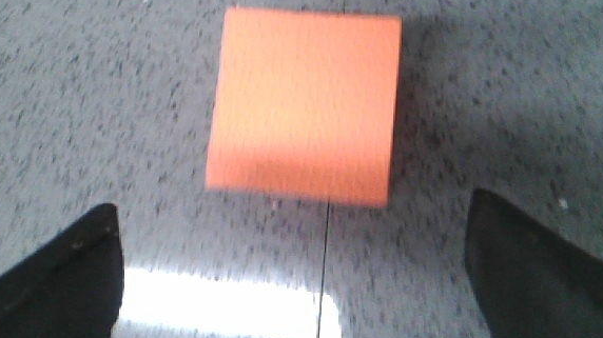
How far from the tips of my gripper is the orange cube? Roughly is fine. 6 centimetres.
